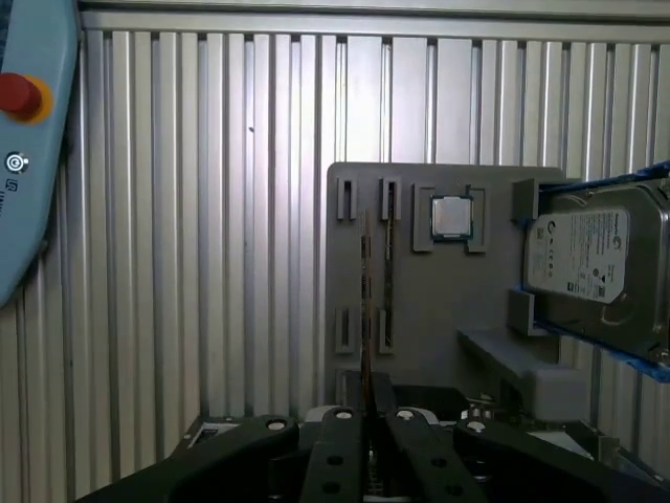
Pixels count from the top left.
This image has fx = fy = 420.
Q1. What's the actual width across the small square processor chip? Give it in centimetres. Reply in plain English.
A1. I'd estimate 3.3 cm.

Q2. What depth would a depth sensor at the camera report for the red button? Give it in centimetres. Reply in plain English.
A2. Roughly 29.8 cm from the viewpoint.

